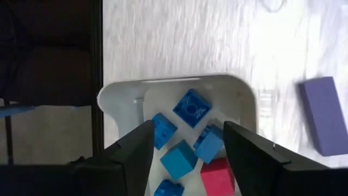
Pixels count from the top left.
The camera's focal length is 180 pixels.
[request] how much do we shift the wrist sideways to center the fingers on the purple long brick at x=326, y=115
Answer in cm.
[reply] right by 13.7cm
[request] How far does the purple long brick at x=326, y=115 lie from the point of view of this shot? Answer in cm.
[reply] ~16.9cm
